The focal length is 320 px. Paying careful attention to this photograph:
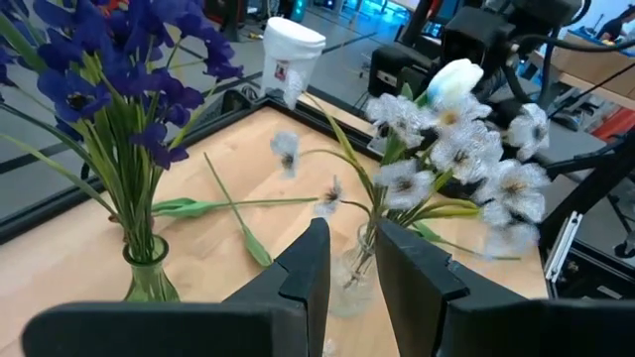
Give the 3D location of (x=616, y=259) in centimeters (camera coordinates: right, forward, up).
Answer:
(69.1, 74.2, -18.0)

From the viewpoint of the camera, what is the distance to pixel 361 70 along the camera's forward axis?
4.028 m

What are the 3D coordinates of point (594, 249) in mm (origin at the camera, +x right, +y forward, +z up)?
(642, 744, -158)

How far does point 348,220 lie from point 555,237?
0.477 m

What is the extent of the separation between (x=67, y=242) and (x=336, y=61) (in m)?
3.978

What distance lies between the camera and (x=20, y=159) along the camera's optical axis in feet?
4.950

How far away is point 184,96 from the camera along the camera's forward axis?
199 millimetres

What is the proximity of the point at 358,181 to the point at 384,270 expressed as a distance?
61.1 centimetres

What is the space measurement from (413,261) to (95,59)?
17.9cm

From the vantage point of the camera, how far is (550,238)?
2.315ft

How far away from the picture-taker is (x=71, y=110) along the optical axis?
0.469 feet

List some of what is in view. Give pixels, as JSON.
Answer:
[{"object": "white tulip", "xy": [455, 79]}]

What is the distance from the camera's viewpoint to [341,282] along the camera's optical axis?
1.387 feet

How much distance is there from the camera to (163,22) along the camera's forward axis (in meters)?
0.177

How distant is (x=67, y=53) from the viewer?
6.12 inches

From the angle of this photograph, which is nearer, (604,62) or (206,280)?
(206,280)

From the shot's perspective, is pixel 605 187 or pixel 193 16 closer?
pixel 193 16

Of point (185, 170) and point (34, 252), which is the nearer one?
point (34, 252)
